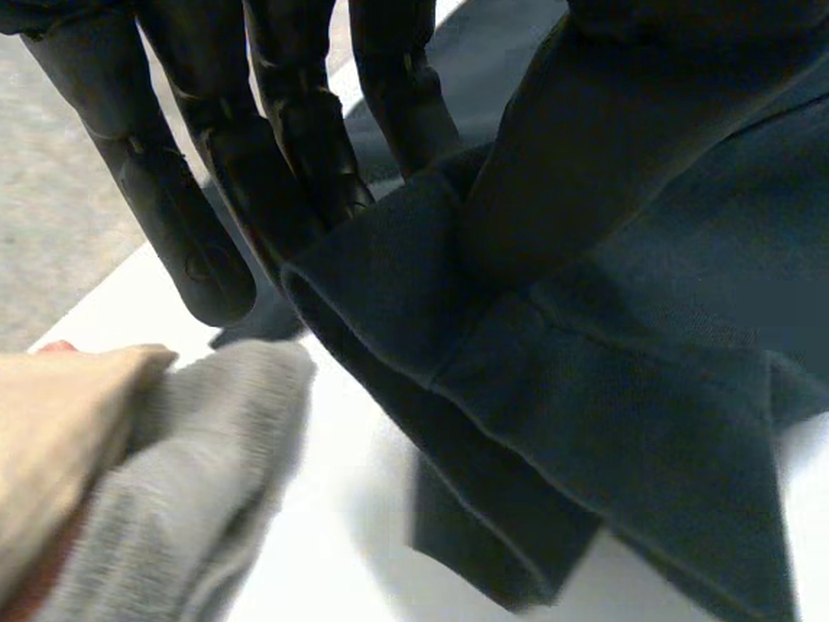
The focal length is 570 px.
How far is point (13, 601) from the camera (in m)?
0.20
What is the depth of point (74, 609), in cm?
17.9
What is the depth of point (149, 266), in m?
0.60
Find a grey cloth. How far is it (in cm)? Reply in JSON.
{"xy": [174, 528], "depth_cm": 19.0}
